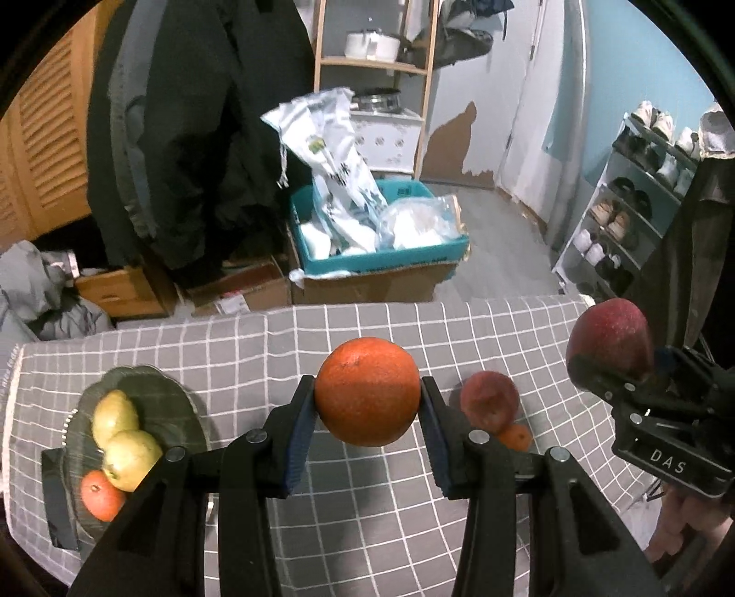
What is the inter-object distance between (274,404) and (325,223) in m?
0.386

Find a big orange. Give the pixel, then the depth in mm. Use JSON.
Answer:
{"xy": [368, 391], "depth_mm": 97}

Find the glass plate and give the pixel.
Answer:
[138,381]

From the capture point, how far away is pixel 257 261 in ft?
2.622

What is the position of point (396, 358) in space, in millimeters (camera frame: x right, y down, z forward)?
(12, 19, 106)

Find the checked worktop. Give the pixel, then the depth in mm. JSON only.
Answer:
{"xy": [368, 505], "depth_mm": 229}

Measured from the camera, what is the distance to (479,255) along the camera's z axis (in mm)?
1159

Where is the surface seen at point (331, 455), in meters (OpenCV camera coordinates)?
(-0.035, 0.147, 0.255)

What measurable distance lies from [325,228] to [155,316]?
2.141ft

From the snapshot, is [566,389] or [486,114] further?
[486,114]

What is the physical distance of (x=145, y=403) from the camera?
257mm

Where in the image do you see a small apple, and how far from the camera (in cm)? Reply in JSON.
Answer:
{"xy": [489, 400], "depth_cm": 27.2}

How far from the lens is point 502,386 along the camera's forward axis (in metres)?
0.279

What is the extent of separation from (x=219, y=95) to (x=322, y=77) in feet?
1.747

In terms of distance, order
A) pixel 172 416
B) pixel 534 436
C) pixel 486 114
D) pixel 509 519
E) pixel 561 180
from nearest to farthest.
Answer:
pixel 509 519, pixel 172 416, pixel 534 436, pixel 561 180, pixel 486 114

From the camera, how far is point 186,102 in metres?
0.294

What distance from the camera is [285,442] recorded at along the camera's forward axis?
0.234 ft

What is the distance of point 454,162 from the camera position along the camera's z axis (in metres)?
1.539

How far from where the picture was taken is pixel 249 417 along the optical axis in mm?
267
